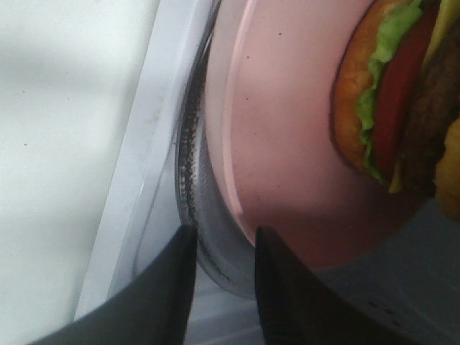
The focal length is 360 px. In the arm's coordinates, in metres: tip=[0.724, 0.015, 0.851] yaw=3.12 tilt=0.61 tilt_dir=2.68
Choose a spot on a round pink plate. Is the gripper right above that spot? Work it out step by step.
Round pink plate: at (287, 144)
Where the gripper would land: (167, 176)
Offset right in the image ≈ 0.061 m
Offset up in the image ≈ 0.000 m
Image right, in the arm's axes = (cos(yaw), sin(yaw)) = (cos(3.12), sin(3.12)) = (-1.000, 0.022)
Image up, in the arm's axes = (-sin(yaw), cos(yaw)) = (-0.022, -1.000)
Move = offset right × image right + offset up × image up = 0.061 × (-1.000, 0.022) + 0.000 × (-0.022, -1.000) = (-0.061, 0.001) m
Target = tip + move = (0.724, 0.015) + (-0.061, 0.001) = (0.663, 0.016) m
Distance to move = √((-0.061)² + 0.001²) = 0.061 m
Lined up (within 0.02 m)? 0.061 ≥ 0.02, so no
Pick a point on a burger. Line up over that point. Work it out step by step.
Burger: at (392, 108)
Where the gripper would land: (167, 176)
Offset right in the image ≈ 0.085 m
Offset up in the image ≈ 0.027 m
Image right, in the arm's axes = (cos(yaw), sin(yaw)) = (cos(3.12), sin(3.12)) = (-1.000, 0.022)
Image up, in the arm's axes = (-sin(yaw), cos(yaw)) = (-0.022, -1.000)
Move = offset right × image right + offset up × image up = 0.085 × (-1.000, 0.022) + 0.027 × (-0.022, -1.000) = (-0.086, -0.025) m
Target = tip + move = (0.724, 0.015) + (-0.086, -0.025) = (0.638, -0.010) m
Distance to move = √((-0.086)² + (-0.025)²) = 0.090 m
Lined up before moving (within 0.02 m)? 0.090 ≥ 0.02, so no
